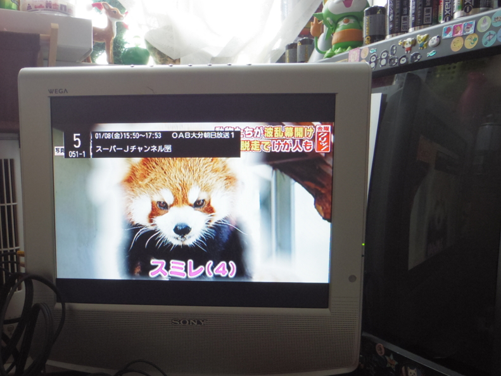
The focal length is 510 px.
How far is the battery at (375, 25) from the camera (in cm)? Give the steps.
Edges: (374, 5), (374, 42)
Physical size ~ 4.6 cm
Size in pixels = 42 - 5 = 37 px
Distance = focal length * physical size / size in pixels = 510 * 4.6 / 37 = 63.4 cm
